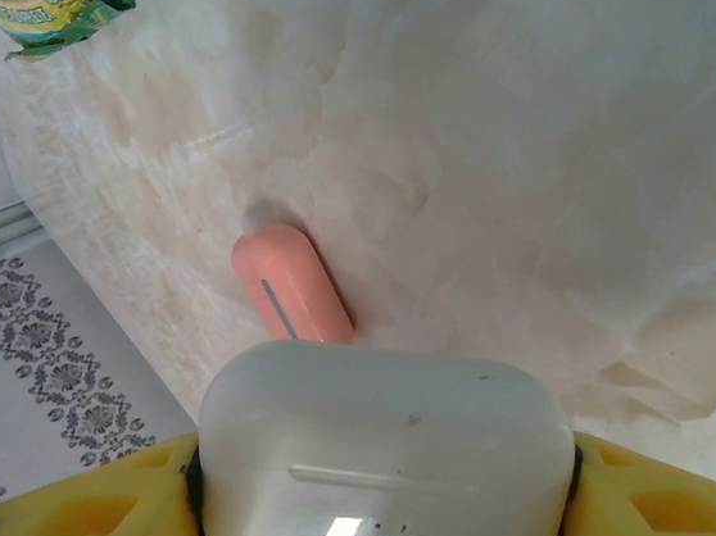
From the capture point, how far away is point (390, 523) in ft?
0.234

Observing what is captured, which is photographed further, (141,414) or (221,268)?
(141,414)

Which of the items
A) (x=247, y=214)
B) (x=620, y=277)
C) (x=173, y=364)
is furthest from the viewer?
(x=173, y=364)

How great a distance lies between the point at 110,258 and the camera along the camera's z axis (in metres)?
0.431

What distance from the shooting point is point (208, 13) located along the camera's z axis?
0.550 ft

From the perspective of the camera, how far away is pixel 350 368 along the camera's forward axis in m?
0.078

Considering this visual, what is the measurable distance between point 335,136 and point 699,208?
99 mm

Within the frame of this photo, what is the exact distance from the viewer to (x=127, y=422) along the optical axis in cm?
57.5

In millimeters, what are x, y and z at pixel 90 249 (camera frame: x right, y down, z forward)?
(-246, -17, 472)

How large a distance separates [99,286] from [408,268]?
462 mm

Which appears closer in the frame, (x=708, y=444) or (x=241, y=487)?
(x=241, y=487)

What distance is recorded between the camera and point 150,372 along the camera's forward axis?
60.6cm

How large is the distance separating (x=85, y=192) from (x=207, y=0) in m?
0.271

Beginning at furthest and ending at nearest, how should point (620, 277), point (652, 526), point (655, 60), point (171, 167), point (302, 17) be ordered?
point (171, 167) > point (302, 17) > point (620, 277) > point (655, 60) > point (652, 526)

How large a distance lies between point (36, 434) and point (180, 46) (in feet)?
1.685

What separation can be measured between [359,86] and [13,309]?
60.0 centimetres

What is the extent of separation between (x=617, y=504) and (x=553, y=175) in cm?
6.9

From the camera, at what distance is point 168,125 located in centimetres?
23.0

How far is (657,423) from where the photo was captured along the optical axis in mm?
123

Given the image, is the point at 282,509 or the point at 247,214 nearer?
the point at 282,509

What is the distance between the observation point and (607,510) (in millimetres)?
68

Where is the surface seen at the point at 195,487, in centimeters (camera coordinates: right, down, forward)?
(-2.6, 3.6, 8.3)

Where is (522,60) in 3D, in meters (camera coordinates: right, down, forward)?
(0.034, -0.043, 0.102)
